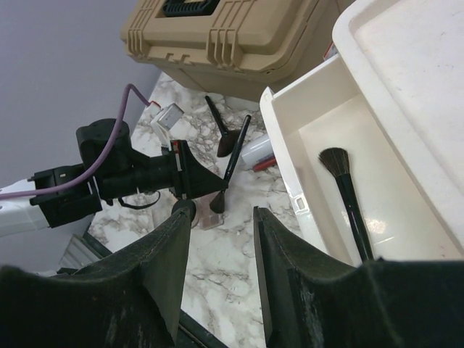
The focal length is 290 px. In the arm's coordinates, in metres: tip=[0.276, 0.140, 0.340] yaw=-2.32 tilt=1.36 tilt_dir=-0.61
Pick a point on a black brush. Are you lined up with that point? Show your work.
Black brush: pixel (334, 157)
Where the gripper would land, going straight down: (321, 257)
Offset right in the image: about 0.032 m
Offset up in the image: about 0.093 m
Image right, in the arm's axes = (cos(yaw), sin(yaw)) = (cos(-2.32), sin(-2.32)) = (-0.681, -0.732)
Image up, in the arm's axes = (-sin(yaw), cos(yaw)) = (0.732, -0.681)
Move = offset right * image right + offset up * image up = 0.032 * (-0.681, -0.732) + 0.093 * (0.732, -0.681) = (0.046, -0.087) m
Target = tip + move = (0.276, 0.140) + (0.046, -0.087) = (0.322, 0.053) m
Distance to move = sqrt(0.046^2 + (-0.087)^2) = 0.098 m
Lined up (within 0.02 m)? 0.098 >= 0.02, so no
